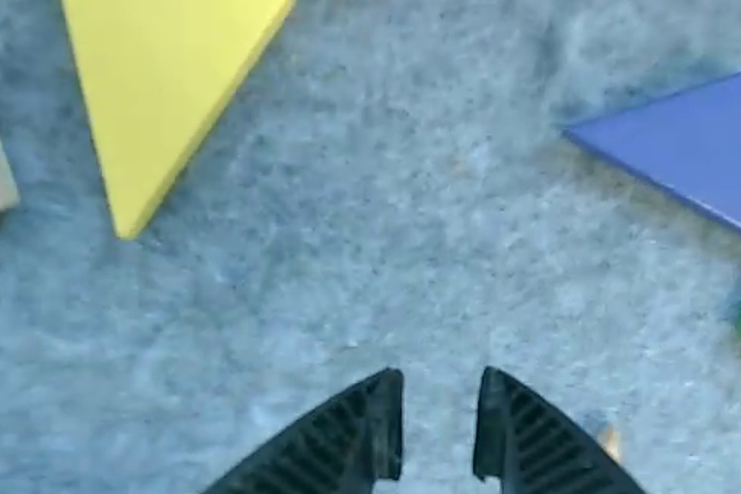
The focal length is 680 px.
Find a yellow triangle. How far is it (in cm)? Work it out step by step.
Pixel: (172, 14)
Edge pixels: (77, 69), (282, 22)
Apparent span = sqrt((282 - 77)^2 + (69 - 22)^2) = 210 px
Physical span: about 4.6 cm
Distance from the camera = focal length * physical span / apparent span = 680 * 4.6 / 210 = 14.9 cm
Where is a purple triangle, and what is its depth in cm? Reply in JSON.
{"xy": [699, 143], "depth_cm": 16.4}
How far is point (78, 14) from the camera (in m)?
0.15
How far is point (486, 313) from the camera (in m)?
0.18
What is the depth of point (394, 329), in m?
0.17
